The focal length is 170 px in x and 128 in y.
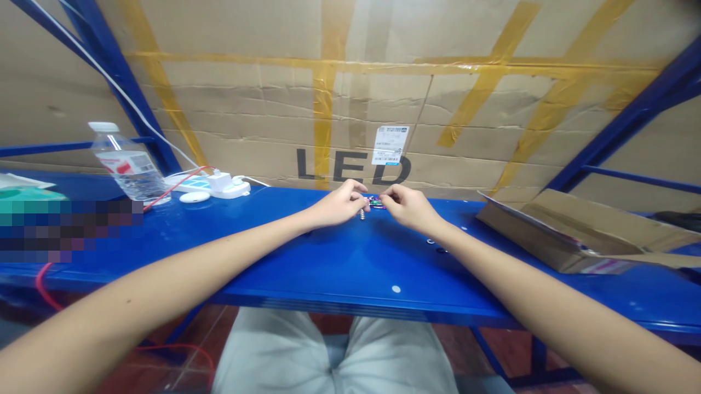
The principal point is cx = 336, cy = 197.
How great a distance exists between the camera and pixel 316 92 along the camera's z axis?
388 millimetres

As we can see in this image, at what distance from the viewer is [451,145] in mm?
441

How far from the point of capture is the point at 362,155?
483mm

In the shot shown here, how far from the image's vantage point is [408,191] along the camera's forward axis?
286mm

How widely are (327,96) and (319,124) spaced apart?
3.08 inches

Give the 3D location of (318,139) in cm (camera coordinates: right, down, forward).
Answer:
(-4.9, -20.6, 46.1)

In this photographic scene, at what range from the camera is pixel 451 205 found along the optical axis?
0.51m

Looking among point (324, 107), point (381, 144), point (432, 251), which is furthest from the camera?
point (381, 144)

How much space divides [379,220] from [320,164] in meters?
0.28

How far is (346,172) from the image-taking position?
52.3cm

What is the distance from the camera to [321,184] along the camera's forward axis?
55.3cm

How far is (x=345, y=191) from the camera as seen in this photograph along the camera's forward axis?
29.2cm

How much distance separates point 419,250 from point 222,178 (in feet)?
1.66

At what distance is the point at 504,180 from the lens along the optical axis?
49.8 centimetres

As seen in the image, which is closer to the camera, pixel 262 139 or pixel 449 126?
pixel 449 126

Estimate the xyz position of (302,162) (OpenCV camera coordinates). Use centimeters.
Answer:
(-10.3, -13.6, 51.2)

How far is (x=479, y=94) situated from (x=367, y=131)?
9.51 inches

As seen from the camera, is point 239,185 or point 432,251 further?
point 239,185

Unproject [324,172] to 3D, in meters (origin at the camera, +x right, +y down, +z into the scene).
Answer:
(-0.037, -0.101, 0.529)

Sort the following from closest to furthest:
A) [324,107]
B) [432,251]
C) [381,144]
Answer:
[432,251]
[324,107]
[381,144]

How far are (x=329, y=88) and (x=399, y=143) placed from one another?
0.771 feet

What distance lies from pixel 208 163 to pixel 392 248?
1.953 feet
